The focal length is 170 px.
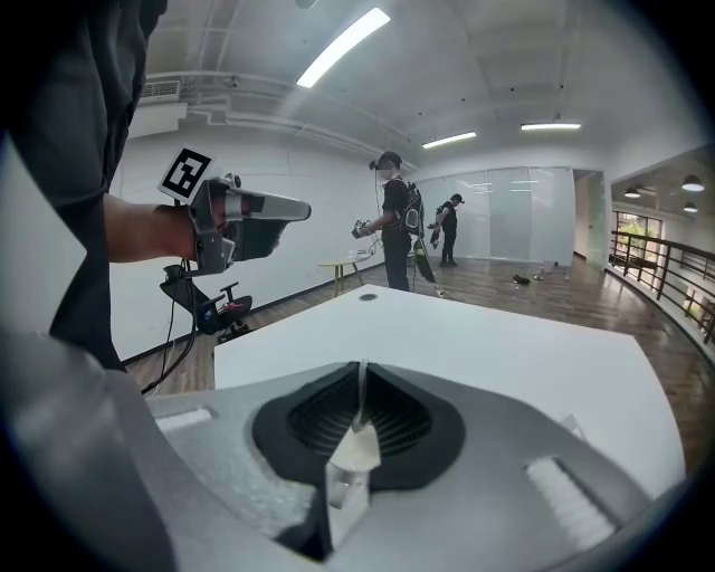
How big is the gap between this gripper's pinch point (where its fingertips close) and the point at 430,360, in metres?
0.214

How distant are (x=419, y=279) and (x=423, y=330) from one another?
2.649 metres

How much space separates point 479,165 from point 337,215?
359.3 centimetres

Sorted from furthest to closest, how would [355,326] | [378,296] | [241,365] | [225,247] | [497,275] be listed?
[497,275], [378,296], [355,326], [241,365], [225,247]

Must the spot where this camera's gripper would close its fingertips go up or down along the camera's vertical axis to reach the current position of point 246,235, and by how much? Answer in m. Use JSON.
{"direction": "up", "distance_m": 0.121}

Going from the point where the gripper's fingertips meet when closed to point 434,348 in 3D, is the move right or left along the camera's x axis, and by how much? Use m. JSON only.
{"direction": "right", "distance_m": 0.138}

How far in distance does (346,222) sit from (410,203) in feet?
7.187

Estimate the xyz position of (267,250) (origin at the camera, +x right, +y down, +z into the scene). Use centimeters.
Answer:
(-13.8, -5.1, 22.4)

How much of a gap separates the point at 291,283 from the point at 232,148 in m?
2.204

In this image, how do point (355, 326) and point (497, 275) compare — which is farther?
point (497, 275)

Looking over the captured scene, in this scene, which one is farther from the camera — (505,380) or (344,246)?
(344,246)

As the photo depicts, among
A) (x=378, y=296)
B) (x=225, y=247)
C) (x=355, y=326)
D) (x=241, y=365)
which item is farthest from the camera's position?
(x=378, y=296)

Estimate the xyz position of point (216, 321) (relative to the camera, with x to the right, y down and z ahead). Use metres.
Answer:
(-1.275, 0.304, 1.194)

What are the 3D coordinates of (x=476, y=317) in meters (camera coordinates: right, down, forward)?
(0.268, 0.075, 0.357)

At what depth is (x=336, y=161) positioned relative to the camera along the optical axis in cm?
281.8

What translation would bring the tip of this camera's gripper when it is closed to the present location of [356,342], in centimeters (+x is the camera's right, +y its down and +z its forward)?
(-0.6, 6.2, 23.2)

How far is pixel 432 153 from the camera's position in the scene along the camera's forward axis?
367.6 centimetres

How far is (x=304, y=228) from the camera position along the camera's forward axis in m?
2.650

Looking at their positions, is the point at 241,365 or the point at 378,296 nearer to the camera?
the point at 241,365

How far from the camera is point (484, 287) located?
2.188m

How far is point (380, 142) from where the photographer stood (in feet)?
10.580

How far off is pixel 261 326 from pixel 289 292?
855mm

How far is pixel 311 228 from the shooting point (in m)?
2.732

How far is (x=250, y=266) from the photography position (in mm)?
2153

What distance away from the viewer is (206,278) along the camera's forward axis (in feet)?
5.703

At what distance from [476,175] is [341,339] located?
4.857 metres

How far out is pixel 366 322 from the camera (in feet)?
1.352
